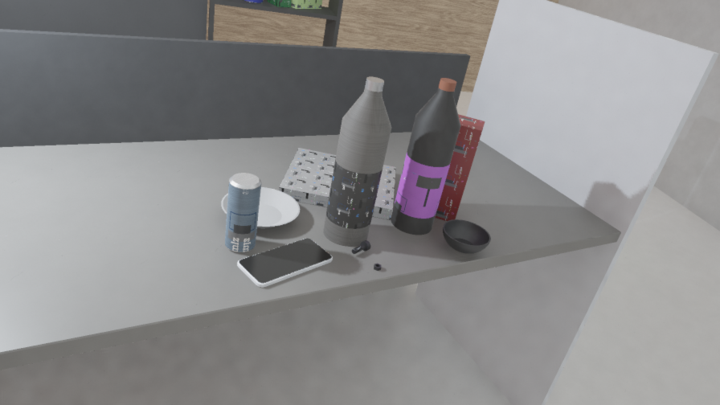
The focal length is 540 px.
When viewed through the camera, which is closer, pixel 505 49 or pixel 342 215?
pixel 342 215

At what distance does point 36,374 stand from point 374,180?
113.5cm

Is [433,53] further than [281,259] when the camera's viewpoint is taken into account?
Yes

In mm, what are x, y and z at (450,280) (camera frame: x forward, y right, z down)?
(1861, 312, 271)

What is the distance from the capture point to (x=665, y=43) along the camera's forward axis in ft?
3.767

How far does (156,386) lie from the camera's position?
4.867ft

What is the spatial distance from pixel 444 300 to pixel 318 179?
0.908 m

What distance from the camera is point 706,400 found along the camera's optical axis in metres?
1.826

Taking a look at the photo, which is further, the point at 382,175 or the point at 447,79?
the point at 382,175

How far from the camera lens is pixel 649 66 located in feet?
3.881

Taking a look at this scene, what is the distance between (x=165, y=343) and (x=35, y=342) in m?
0.974

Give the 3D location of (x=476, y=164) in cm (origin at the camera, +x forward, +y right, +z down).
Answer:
(149.0, 32.3, -10.6)

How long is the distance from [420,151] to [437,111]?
8.2 centimetres

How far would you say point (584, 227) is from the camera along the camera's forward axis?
1.265m

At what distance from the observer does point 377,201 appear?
3.740 ft

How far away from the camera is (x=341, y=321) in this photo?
1.848 m

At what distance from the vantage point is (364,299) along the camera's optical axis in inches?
77.65
